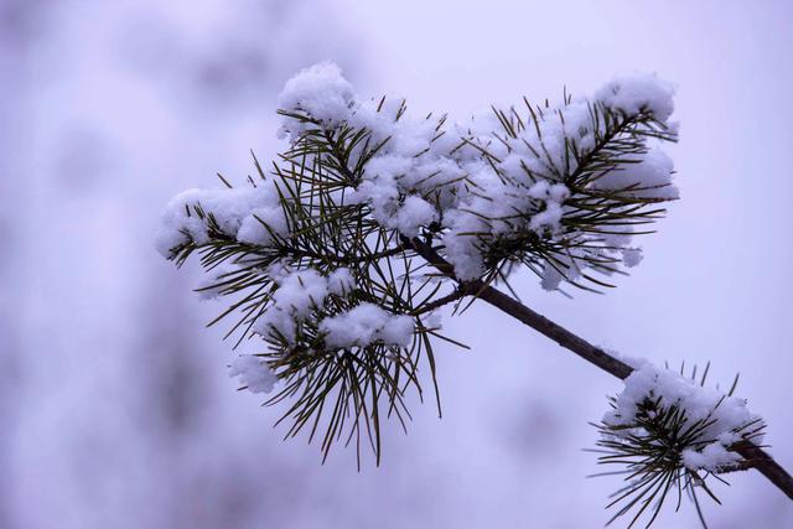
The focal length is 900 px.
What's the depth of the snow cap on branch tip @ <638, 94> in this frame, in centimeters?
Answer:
Looks like 35.3 cm.
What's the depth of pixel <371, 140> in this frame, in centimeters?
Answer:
Looks like 44.7 cm.
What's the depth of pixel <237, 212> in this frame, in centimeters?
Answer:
Looks like 44.7 cm.
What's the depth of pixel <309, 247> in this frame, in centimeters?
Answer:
Looks like 45.1 cm.
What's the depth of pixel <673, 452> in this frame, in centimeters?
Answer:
Looks like 45.0 cm.
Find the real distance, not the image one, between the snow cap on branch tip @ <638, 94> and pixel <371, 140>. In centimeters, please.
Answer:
Best guess: 14.3 cm.
